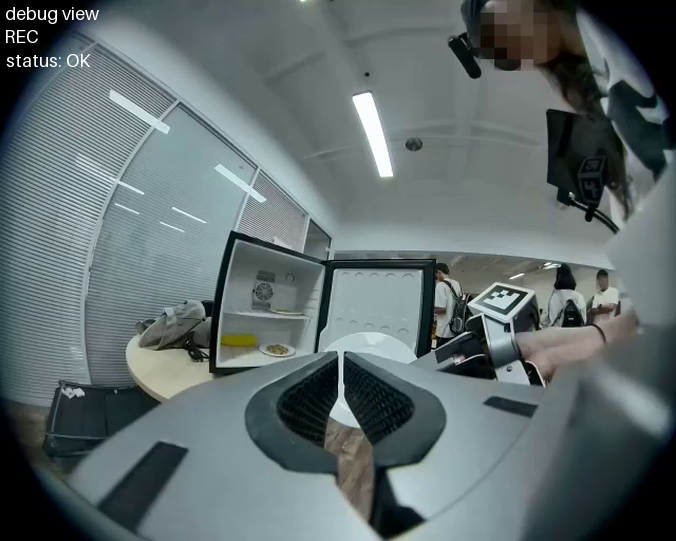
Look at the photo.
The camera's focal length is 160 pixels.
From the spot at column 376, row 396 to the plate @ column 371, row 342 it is 0.166 m.
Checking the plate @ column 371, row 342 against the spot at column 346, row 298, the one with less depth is the plate @ column 371, row 342.
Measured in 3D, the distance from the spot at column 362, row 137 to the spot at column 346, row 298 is 2.617 m.
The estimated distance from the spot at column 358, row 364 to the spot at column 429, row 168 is 3.390 m.
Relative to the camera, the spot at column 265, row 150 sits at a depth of 1.658 m.
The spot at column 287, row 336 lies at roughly 0.759 m from the camera.
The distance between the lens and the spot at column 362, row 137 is 2.029 m.
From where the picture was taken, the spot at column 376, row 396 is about 0.070 m away.
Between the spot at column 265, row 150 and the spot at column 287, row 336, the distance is 2.204 m.
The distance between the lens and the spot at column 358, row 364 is 0.088 m.
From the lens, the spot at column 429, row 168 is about 2.370 m away.
